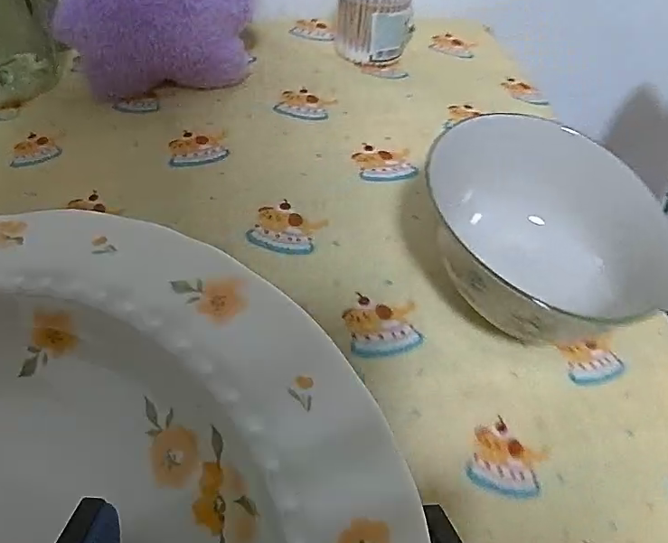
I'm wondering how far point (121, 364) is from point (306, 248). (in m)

0.180m

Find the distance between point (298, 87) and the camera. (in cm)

38.2cm

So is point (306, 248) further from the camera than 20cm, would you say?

yes

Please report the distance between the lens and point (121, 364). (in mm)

118mm

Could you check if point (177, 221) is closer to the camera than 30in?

yes

